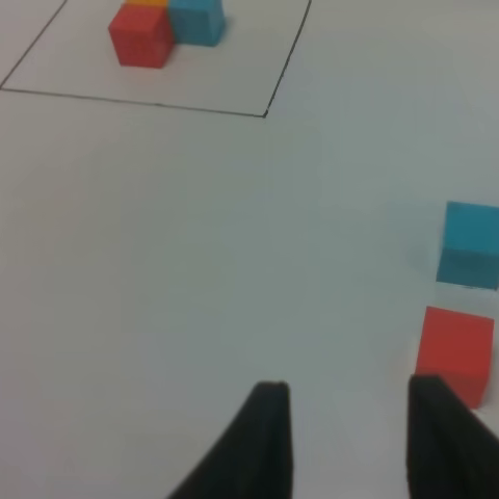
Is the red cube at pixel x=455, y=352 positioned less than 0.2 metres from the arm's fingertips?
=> nope
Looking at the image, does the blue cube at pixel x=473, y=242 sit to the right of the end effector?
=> yep
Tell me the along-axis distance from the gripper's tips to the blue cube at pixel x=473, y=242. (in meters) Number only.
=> 0.276
